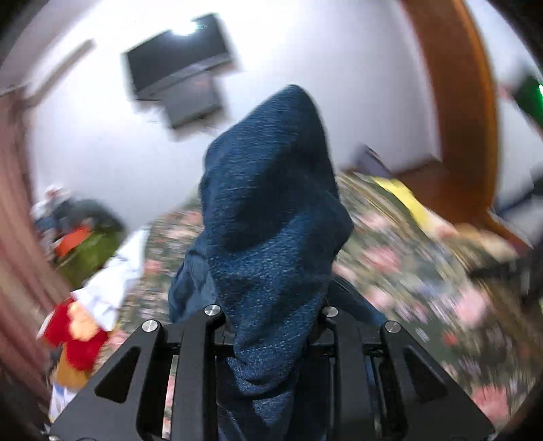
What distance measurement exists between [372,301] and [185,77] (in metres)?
1.492

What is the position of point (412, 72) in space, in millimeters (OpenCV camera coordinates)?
(1391, -1451, 1313)

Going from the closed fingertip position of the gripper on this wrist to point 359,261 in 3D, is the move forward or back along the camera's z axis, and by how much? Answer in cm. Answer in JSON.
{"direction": "forward", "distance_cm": 16.8}

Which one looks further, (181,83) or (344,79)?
(344,79)

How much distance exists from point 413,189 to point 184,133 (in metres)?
1.838

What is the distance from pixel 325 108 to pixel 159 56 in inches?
50.39

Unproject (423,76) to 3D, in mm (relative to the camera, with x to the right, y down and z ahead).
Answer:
(1497, -1406, 1273)

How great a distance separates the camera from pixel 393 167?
1.694 metres

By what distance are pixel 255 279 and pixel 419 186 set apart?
1919mm

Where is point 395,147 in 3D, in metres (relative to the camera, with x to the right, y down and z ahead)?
(1.141, -0.665, 1.613)

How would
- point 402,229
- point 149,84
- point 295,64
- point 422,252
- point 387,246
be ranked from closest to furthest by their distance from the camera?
point 422,252 → point 387,246 → point 402,229 → point 149,84 → point 295,64

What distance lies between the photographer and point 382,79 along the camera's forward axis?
1.323 metres

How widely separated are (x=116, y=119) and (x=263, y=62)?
3.753 ft

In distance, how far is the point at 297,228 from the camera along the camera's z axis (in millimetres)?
77

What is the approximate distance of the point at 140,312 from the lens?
0.355 meters

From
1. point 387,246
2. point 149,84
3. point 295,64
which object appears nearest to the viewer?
point 387,246

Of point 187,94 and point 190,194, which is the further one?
point 190,194

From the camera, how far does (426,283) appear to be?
0.723 ft

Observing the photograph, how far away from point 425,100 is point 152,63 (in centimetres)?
243.1

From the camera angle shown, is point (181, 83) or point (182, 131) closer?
point (181, 83)

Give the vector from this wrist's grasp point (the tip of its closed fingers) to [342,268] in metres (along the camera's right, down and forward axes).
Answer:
(0.108, 0.042, 0.170)

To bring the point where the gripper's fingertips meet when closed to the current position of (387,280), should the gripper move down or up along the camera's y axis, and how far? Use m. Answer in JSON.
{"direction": "down", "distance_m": 0.054}

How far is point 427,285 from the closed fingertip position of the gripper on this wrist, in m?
0.238

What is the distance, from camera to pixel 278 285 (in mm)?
68

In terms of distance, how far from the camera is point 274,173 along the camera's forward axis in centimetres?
7.2

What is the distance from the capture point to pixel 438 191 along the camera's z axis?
129.9cm

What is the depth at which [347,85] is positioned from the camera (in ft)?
4.327
